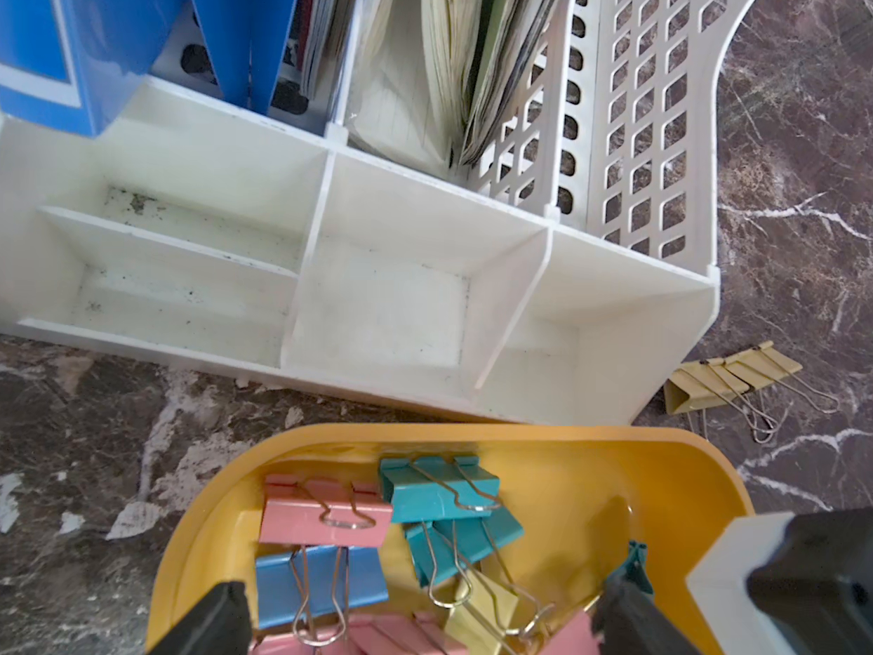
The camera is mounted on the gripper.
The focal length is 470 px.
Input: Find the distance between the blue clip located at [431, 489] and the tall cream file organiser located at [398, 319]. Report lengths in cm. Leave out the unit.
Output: 7.1
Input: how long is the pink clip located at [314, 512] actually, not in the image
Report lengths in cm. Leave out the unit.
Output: 5.0
